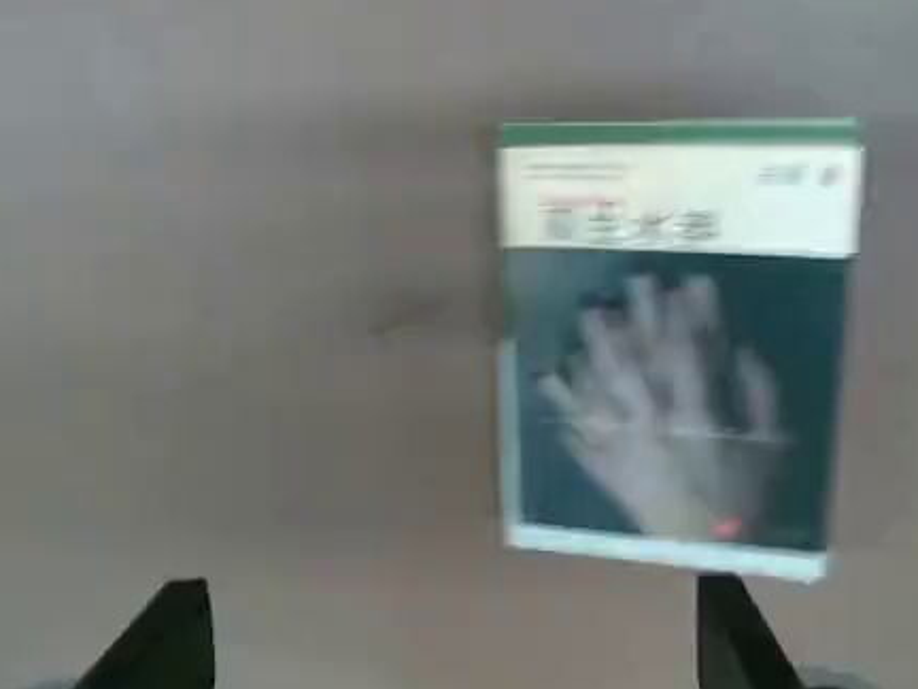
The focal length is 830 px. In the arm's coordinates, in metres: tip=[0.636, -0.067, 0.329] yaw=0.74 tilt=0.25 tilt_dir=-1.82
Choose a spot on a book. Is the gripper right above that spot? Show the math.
Book: at (678, 349)
Spot straight below the gripper: (605, 266)
Offset right in the picture ≈ 0.038 m
Offset up in the picture ≈ -0.041 m
Picture right, in the arm's axes = (cos(yaw), sin(yaw)) = (cos(0.74), sin(0.74)) = (0.738, 0.674)
Picture up, in the arm's axes = (-sin(yaw), cos(yaw)) = (-0.674, 0.738)
Move = offset right × picture right + offset up × picture up = 0.038 × (0.738, 0.674) + (-0.041) × (-0.674, 0.738) = (0.056, -0.005) m
New position = tip + move = (0.636, -0.067) + (0.056, -0.005) = (0.692, -0.072) m
Length of the move = √(0.056² + (-0.005)²) = 0.056 m
Lined up (within 0.02 m)? 0.056 ≥ 0.02, so no
